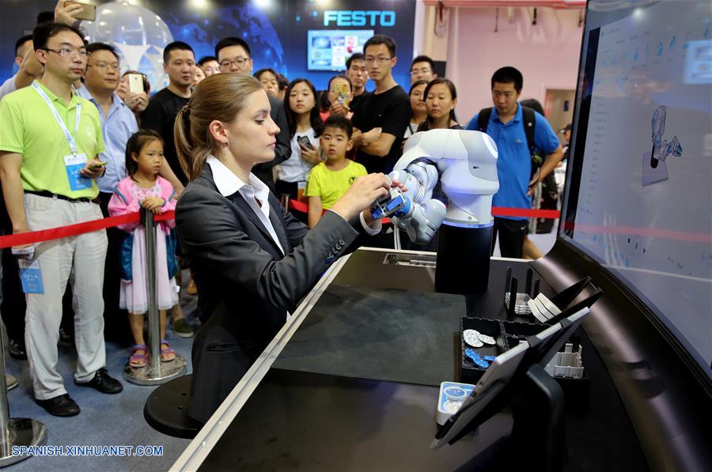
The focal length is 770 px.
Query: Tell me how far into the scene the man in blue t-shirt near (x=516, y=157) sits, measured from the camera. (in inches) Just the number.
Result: 153.0
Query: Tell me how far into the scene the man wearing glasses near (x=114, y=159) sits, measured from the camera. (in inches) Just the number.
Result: 141.6
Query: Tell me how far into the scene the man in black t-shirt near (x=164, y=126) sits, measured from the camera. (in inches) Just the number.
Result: 150.1
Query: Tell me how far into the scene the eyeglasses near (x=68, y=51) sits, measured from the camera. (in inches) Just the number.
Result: 119.1
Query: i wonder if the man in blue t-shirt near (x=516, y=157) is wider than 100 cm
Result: Nope.
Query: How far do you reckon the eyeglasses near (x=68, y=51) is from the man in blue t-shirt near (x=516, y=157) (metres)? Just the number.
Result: 2.148
